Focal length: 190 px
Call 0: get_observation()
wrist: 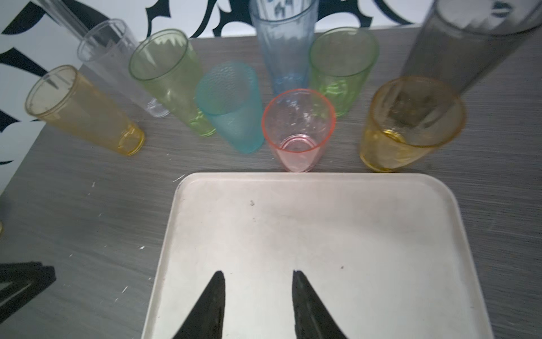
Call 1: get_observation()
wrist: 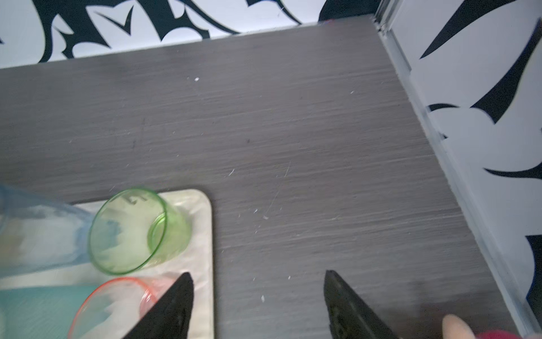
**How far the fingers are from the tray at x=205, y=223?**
217 millimeters

